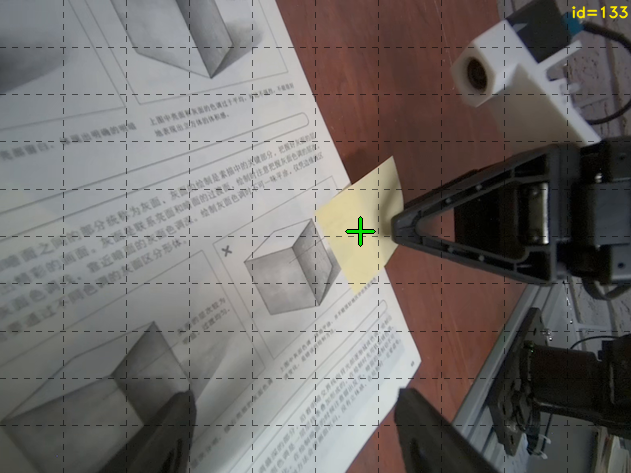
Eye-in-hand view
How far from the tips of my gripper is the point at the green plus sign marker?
10.2 cm.
